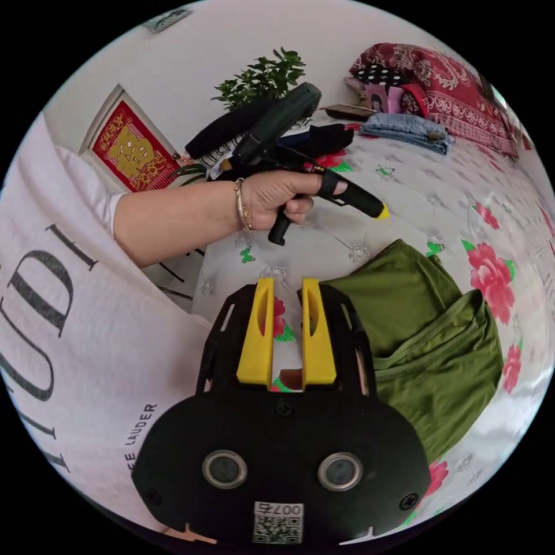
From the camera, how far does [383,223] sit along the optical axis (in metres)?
0.313

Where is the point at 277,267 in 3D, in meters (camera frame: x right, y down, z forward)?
(0.003, -0.035, 0.368)

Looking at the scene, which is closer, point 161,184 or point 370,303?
point 370,303

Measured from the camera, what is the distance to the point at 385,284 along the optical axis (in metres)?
0.235

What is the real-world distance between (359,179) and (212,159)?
1.795 feet

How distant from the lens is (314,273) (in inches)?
12.87

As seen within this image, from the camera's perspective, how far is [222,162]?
0.519 meters

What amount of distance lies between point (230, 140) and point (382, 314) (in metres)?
0.697

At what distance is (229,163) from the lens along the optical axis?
528 millimetres

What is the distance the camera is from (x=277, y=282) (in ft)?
1.146

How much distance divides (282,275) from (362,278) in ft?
0.547

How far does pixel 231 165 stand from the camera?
0.533m

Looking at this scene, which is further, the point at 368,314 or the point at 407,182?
the point at 407,182

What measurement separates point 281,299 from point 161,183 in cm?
246.4

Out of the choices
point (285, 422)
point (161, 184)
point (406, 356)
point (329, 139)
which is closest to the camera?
point (285, 422)

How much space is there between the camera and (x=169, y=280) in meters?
2.347

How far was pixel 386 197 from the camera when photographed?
34.0cm

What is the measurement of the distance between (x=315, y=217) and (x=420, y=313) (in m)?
0.319

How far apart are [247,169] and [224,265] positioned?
1.395ft

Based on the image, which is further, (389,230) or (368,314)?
(389,230)

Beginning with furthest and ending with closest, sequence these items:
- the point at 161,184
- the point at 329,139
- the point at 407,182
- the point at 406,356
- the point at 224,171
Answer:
the point at 161,184 > the point at 224,171 > the point at 329,139 > the point at 407,182 > the point at 406,356

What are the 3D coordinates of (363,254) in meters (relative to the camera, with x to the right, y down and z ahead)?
(0.180, -0.059, 0.304)

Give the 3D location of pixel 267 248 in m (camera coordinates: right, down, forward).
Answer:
(-0.020, -0.087, 0.404)
